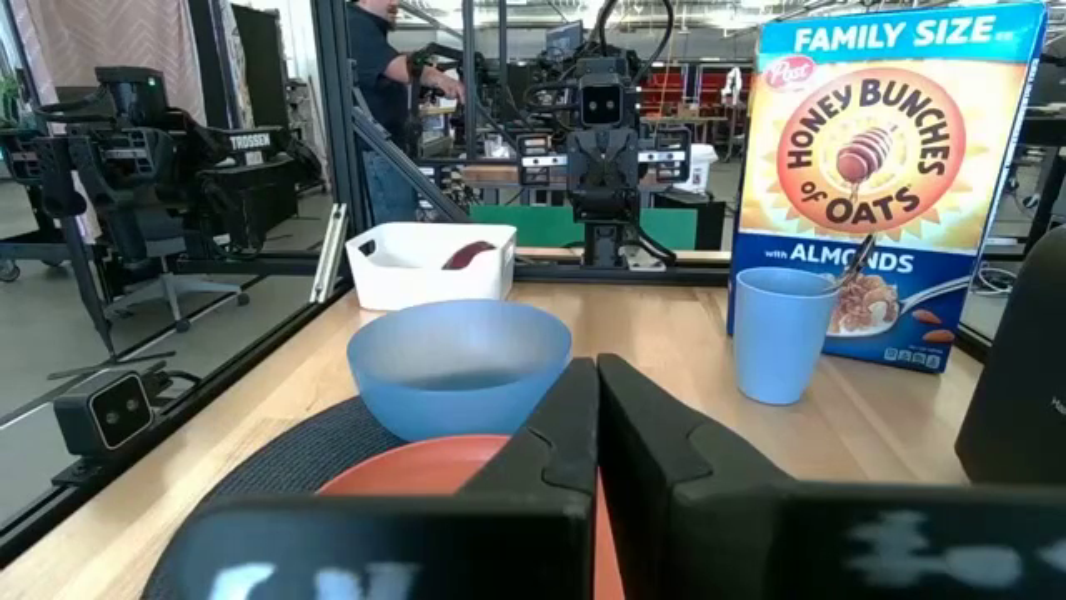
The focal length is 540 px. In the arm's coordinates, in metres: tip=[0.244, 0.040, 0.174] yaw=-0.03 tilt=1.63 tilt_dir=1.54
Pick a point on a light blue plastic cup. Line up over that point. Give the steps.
Light blue plastic cup: pixel (787, 300)
Going straight down, the gripper lands: below the picture
Error right in the picture ≈ 0.183 m
Error up in the picture ≈ 0.291 m
Picture right, in the arm's axes = (cos(yaw), sin(yaw)) = (cos(-0.03), sin(-0.03)) = (1.000, -0.030)
Picture up, in the arm's axes = (-sin(yaw), cos(yaw)) = (0.030, 1.000)
Move = error right × picture right + error up × picture up = 0.183 × (1.000, -0.030) + 0.291 × (0.030, 1.000) = (0.192, 0.286) m
Goal = tip + move = (0.244, 0.040) + (0.192, 0.286) = (0.436, 0.326) m
Length of the move = √(0.192² + 0.286²) = 0.344 m
Already lined up (within 0.02 m)? 0.344 ≥ 0.02, so no
